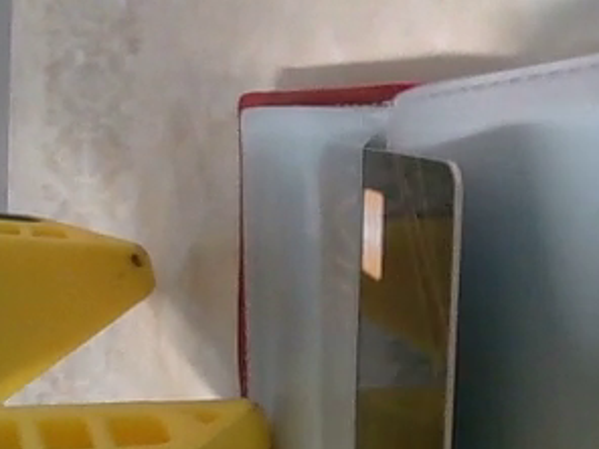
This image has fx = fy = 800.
Question: What is the distance between the camera and the spot at pixel (338,350), in inches?
Answer: Looks like 4.9 in.

Question: Is the distance from the camera to the spot at pixel (272,19) smaller than the distance from the camera to the spot at pixel (110,379)? (Y/N)
Answer: Y

Question: The spot at pixel (63,104) is how far from the camera, in inches?
Answer: Maybe 15.1 in.

Question: Camera-wise, the spot at pixel (589,225) or the spot at pixel (75,71), which is closer?
Answer: The spot at pixel (589,225) sits closer.

Question: How far is it from the spot at pixel (75,71) over to the spot at pixel (589,225), in inches?
Answer: I'd say 12.1 in.

